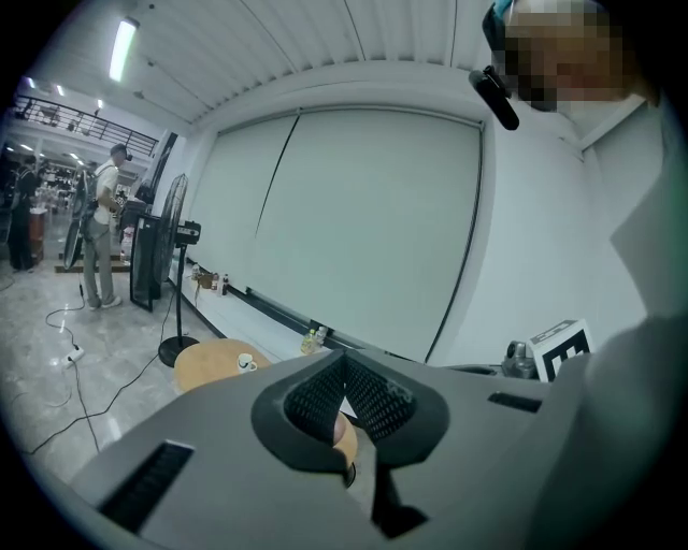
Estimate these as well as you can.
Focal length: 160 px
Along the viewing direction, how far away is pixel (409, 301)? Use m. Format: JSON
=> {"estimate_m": 1.06}
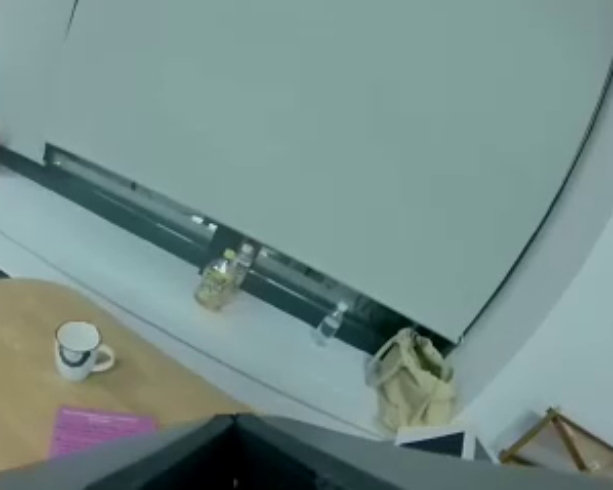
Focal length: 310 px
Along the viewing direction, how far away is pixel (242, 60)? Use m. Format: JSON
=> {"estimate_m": 0.84}
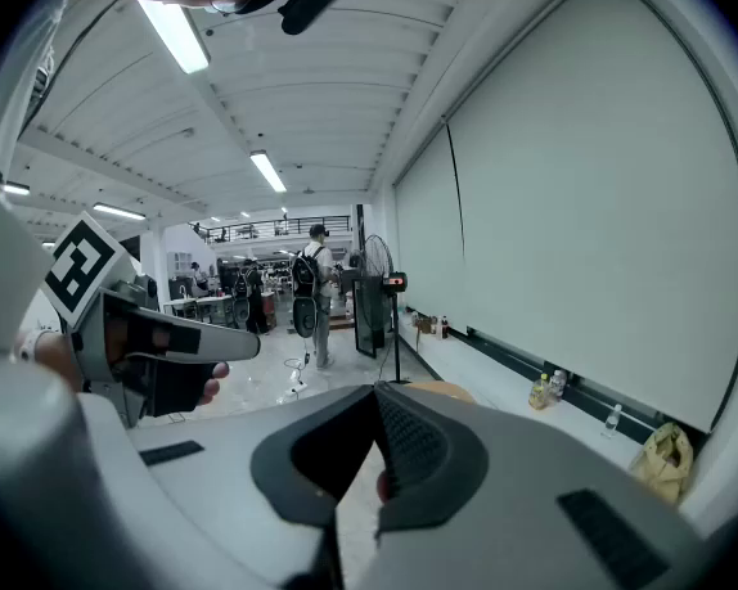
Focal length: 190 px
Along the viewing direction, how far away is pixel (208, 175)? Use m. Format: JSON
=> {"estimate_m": 2.44}
